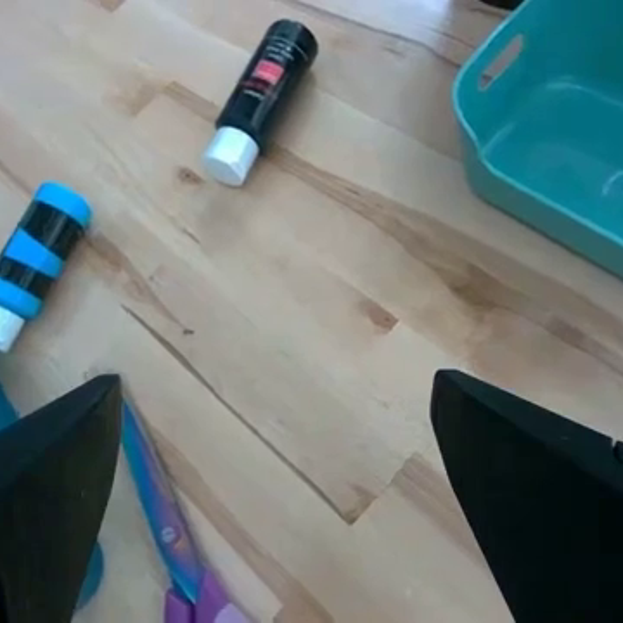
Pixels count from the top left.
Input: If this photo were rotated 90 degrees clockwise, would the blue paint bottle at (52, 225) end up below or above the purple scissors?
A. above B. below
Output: A. above
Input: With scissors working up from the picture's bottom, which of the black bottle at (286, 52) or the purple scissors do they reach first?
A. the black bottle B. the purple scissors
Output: B. the purple scissors
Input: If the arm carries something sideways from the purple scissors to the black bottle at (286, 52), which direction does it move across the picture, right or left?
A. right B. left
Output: A. right
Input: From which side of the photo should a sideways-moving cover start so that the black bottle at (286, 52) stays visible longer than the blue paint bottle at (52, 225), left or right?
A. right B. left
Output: B. left
